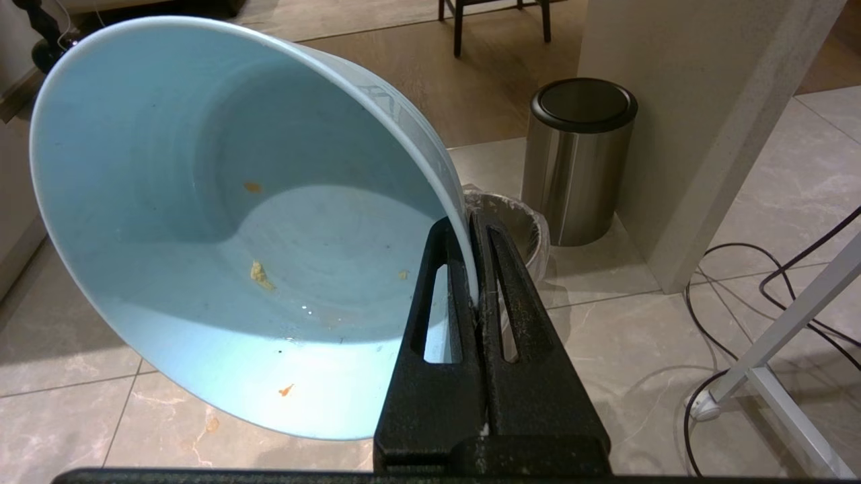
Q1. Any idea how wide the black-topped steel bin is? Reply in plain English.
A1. Approximately 19.7 centimeters.

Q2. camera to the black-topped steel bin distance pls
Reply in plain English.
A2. 84.0 centimeters from the camera.

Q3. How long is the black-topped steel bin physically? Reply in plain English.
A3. Somewhere around 36.3 centimeters.

